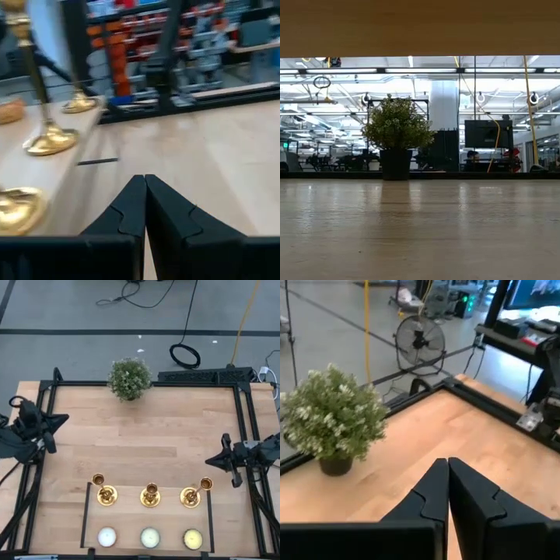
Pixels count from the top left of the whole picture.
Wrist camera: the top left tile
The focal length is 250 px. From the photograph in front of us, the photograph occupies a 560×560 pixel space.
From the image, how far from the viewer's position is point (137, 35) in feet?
7.488

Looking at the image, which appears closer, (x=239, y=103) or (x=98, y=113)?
(x=98, y=113)

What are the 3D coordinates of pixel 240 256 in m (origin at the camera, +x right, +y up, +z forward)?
(0.014, -0.016, 0.037)

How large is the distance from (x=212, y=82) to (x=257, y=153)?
1940 millimetres

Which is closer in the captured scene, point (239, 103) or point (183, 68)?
point (239, 103)

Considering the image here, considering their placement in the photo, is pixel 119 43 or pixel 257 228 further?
pixel 119 43

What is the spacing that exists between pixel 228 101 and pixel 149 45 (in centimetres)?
173.8

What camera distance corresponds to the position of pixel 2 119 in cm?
40.2

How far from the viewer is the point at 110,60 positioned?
8.939ft

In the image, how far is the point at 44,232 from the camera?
16.9 cm

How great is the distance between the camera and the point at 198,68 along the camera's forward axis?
228.6 cm

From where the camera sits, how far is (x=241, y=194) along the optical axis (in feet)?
1.301

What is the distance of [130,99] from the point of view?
8.400 feet

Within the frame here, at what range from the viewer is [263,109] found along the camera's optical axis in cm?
69.4

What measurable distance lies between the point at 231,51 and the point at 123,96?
1146 millimetres

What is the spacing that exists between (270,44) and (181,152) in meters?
2.015

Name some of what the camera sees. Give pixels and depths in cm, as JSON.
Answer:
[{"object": "holders", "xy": [2, 209], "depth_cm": 17.0}]

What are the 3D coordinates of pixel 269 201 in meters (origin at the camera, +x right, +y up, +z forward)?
(0.184, -0.088, 0.374)
